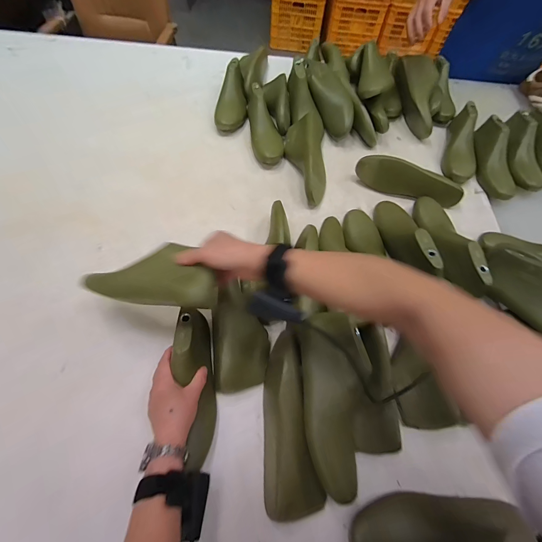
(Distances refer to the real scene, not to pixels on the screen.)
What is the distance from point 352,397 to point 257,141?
621 mm

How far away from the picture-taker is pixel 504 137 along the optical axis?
2.350ft

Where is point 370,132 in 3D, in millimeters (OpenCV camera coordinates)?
(258, -359, 764)

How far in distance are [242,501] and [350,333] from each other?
0.286 m

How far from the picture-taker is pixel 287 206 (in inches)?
27.33

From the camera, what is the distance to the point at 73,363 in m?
0.508

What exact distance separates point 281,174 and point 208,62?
522 mm

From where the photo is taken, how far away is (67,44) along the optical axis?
3.278ft

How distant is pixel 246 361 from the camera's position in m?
0.486

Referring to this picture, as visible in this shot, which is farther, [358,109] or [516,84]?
[516,84]

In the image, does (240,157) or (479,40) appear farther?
(479,40)

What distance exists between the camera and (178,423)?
1.272ft

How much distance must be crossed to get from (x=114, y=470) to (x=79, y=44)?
1281mm

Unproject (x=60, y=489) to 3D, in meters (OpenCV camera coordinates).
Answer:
(-0.307, 0.319, 0.430)

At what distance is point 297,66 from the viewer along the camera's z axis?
0.767m

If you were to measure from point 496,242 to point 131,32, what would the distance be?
6.048 feet

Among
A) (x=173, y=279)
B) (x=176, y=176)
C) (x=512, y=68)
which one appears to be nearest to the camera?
(x=173, y=279)

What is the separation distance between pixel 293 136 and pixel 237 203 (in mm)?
235

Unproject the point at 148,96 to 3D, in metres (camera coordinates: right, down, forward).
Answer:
(-0.354, -0.505, 0.852)

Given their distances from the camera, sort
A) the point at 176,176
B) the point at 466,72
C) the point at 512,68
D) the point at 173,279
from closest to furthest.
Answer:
1. the point at 173,279
2. the point at 176,176
3. the point at 512,68
4. the point at 466,72

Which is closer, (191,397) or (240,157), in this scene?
(191,397)

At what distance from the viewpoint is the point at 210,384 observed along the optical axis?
486 mm

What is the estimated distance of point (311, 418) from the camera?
1.330ft
